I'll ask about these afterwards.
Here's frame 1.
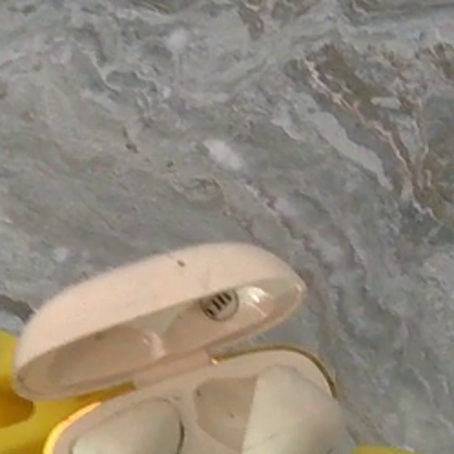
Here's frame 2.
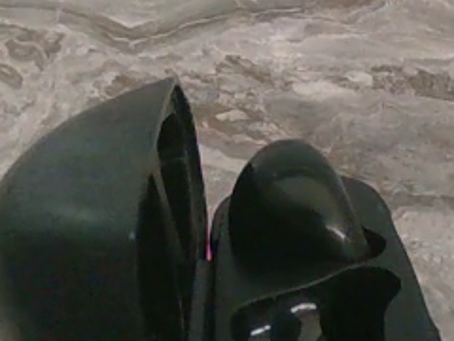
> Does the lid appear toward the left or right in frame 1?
left
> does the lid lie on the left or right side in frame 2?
left
